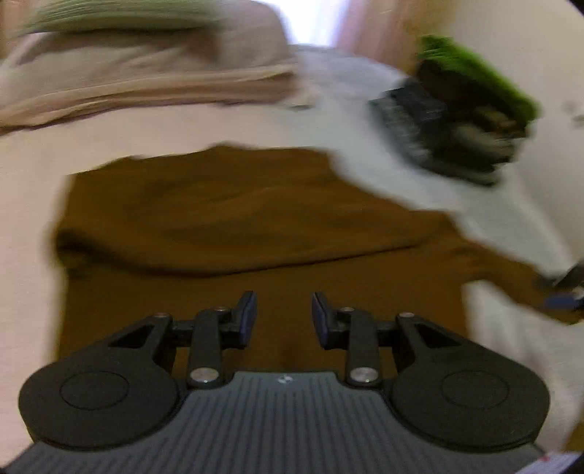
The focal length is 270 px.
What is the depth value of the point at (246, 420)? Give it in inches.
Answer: about 1.8 inches
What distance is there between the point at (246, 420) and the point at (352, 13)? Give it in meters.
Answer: about 1.979 meters
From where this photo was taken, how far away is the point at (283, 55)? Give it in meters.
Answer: about 0.456 meters
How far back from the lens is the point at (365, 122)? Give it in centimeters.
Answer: about 55.2 centimeters
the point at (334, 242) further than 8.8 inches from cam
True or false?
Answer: true
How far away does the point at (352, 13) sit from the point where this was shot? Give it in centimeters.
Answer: about 128.6 centimeters
